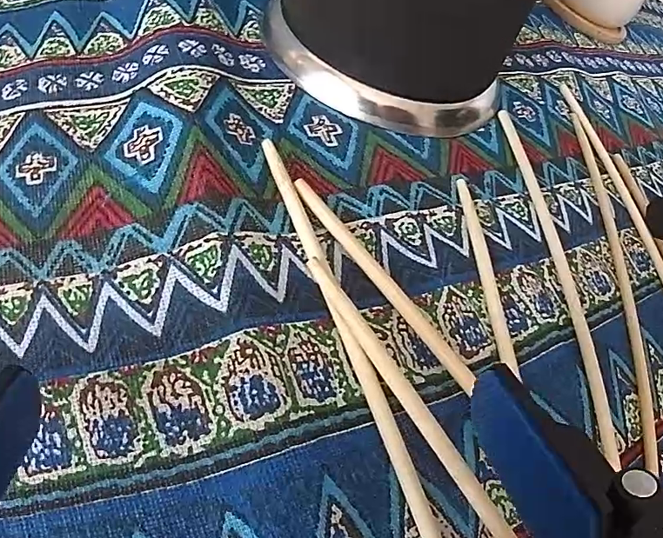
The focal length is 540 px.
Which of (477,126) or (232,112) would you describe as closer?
(232,112)

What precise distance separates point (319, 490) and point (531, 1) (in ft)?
0.619

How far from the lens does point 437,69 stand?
193 mm

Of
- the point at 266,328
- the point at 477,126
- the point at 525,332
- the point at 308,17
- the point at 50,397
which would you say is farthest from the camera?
the point at 477,126

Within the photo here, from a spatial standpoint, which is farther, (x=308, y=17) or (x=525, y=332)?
(x=308, y=17)

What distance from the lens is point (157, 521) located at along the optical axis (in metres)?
0.112

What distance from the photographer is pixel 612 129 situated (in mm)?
264

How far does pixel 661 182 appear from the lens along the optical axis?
0.253m

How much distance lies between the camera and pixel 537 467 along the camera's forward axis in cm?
8.8

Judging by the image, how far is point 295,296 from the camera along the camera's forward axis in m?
0.154

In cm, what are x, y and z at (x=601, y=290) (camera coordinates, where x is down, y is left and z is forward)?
(1.0, -10.7, 19.4)

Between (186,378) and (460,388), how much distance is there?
7.9 cm

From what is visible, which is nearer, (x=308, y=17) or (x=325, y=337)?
(x=325, y=337)

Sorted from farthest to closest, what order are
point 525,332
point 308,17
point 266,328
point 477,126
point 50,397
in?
1. point 477,126
2. point 308,17
3. point 525,332
4. point 266,328
5. point 50,397

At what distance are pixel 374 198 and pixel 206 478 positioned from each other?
0.107 m

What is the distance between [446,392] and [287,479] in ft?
0.176

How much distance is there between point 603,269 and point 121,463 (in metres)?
0.187

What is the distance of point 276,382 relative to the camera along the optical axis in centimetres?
13.8

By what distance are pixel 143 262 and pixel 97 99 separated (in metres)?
0.076

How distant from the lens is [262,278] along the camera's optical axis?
0.502ft

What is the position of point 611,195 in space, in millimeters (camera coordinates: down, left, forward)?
(-31, -135, 230)

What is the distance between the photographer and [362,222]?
0.576 feet

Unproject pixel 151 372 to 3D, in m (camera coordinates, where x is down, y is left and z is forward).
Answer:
(0.027, 0.045, 0.130)
